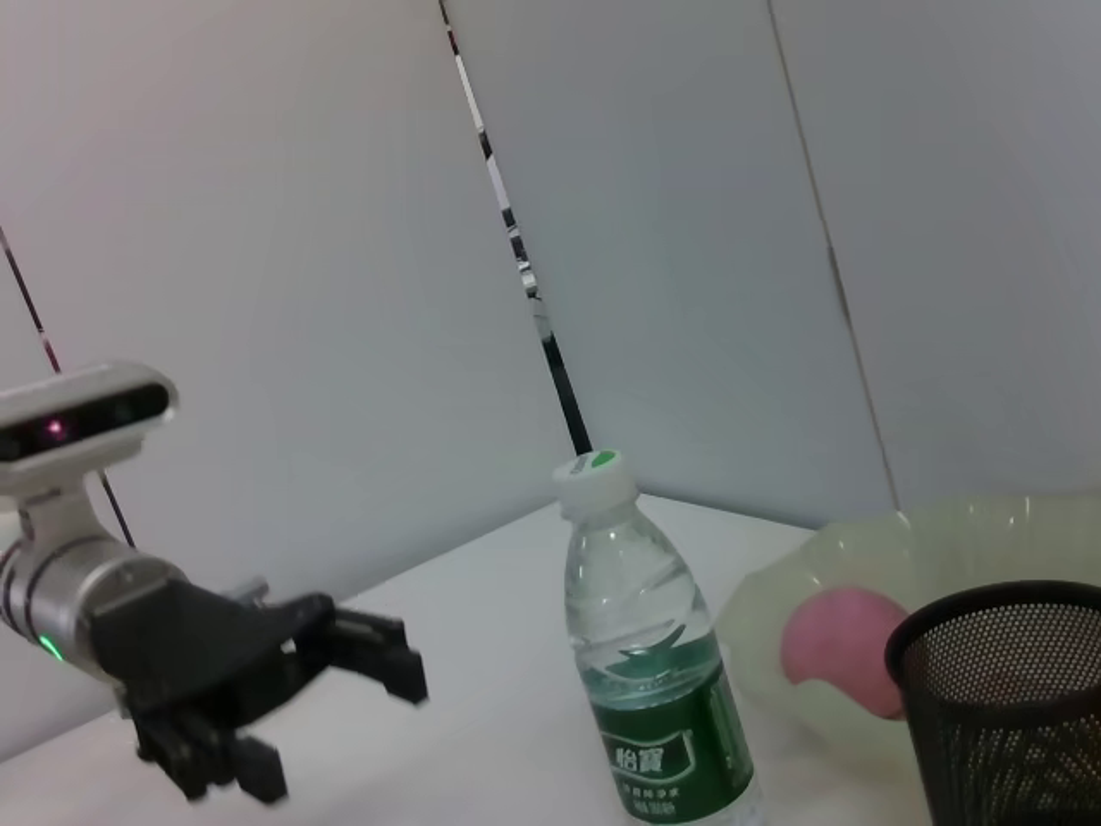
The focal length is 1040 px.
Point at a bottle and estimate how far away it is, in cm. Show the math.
Pixel: (645, 690)
Opposite edges: (576, 667), (713, 628)
Apparent span = sqrt((713 - 576)^2 + (667 - 628)^2) = 142 px
Real span: about 5.8 cm
Distance = focal length * real span / apparent span = 1040 * 5.8 / 142 = 42.5 cm
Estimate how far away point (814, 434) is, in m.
0.72
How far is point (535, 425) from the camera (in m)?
1.01
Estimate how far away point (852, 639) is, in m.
0.48
